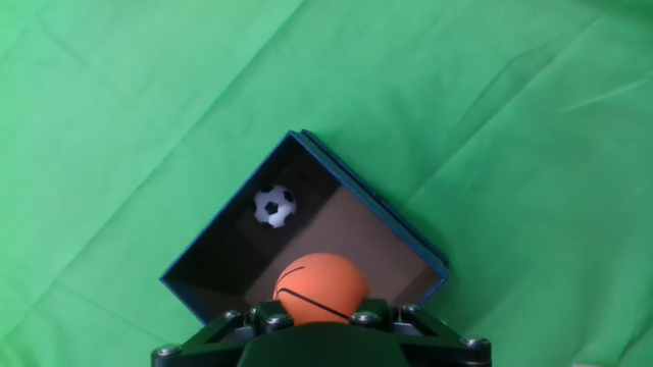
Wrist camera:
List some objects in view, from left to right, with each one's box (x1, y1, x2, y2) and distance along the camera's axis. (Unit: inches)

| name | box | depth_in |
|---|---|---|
| dark blue box | [160, 130, 449, 324] | 15.7 |
| small soccer ball | [254, 186, 296, 228] | 14.3 |

